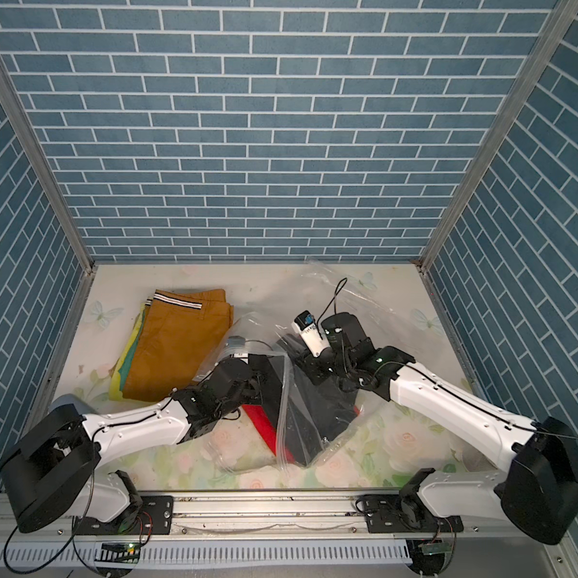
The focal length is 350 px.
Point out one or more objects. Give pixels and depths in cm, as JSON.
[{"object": "aluminium base rail", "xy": [225, 525], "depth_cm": 74.4}]
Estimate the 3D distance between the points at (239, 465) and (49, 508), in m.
0.47
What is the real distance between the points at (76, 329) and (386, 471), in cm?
91.7
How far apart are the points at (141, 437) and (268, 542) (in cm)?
42.0
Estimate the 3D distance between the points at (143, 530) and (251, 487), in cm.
23.7
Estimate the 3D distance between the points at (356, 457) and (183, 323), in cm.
53.1
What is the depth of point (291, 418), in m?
0.72
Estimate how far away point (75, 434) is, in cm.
46.9
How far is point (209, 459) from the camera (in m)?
0.83
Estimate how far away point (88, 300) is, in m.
1.14
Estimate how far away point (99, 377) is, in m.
0.96
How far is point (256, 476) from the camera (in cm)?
80.4
